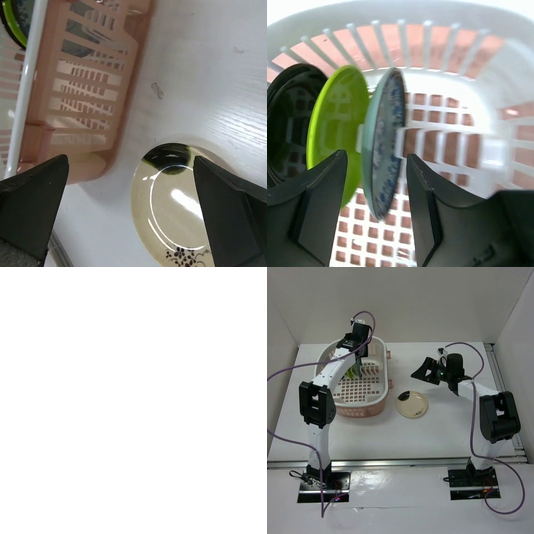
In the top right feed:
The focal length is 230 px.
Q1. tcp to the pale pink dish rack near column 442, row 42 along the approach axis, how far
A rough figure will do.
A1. 11cm along the approach axis.

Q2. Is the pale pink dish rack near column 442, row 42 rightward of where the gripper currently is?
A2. Yes.

